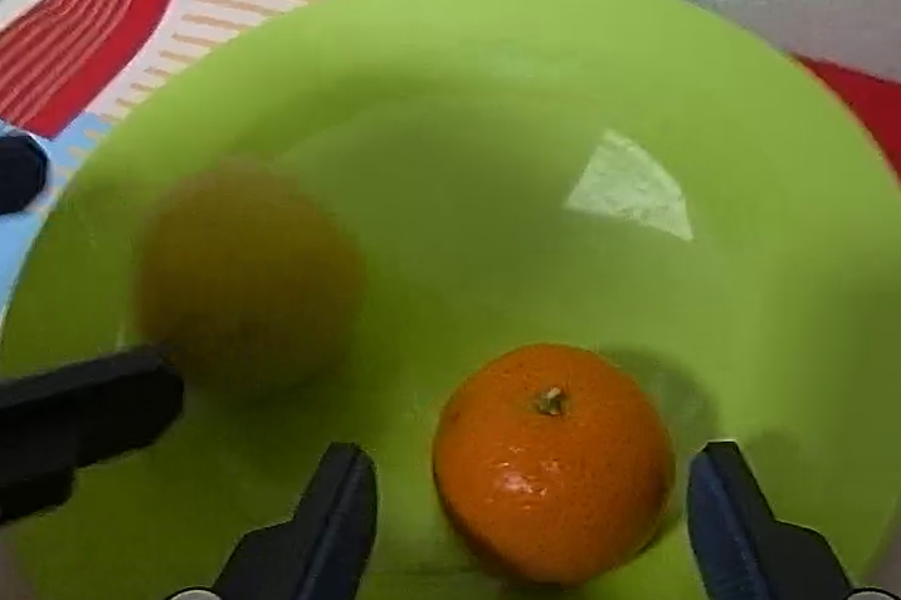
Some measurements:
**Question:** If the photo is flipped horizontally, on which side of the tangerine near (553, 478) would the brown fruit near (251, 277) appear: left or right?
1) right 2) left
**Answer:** 1) right

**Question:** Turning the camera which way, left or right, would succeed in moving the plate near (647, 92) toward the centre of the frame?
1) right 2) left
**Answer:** 1) right

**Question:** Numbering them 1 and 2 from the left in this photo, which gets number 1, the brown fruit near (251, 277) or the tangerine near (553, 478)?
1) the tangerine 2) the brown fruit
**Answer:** 2) the brown fruit

